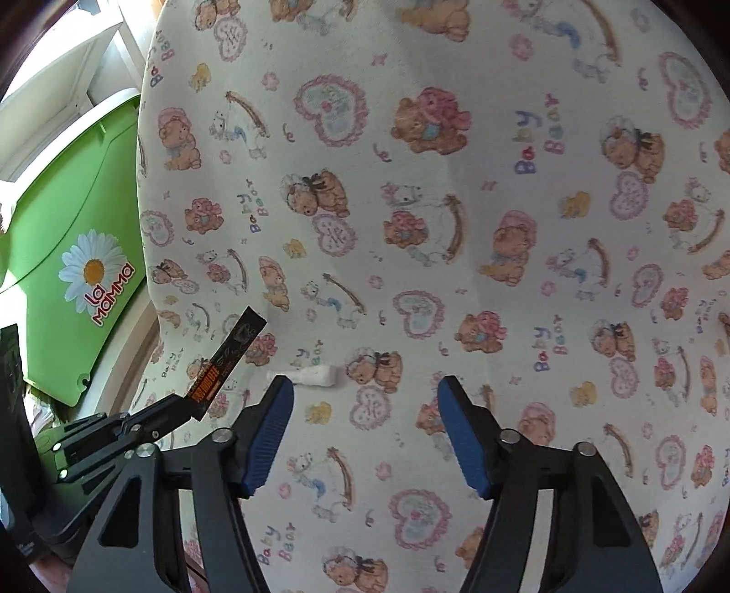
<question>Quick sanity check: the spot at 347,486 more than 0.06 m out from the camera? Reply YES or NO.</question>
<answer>YES.</answer>
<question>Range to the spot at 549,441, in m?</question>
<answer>About 0.116 m.</answer>
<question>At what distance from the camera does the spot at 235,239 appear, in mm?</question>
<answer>About 186 mm.</answer>
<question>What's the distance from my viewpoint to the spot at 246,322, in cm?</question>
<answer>About 20.2 cm.</answer>
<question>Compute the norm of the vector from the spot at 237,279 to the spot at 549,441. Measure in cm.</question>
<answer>About 25.0 cm.</answer>
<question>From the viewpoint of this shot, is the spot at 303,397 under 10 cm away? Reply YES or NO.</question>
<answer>NO.</answer>
